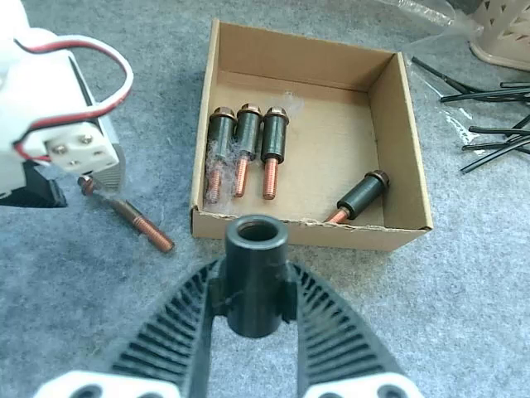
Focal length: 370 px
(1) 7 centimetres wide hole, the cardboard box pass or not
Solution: No
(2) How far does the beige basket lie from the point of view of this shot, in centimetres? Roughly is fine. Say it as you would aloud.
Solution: Thirty-eight centimetres
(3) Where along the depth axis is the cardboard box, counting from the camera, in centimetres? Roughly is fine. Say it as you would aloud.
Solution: Thirty-two centimetres
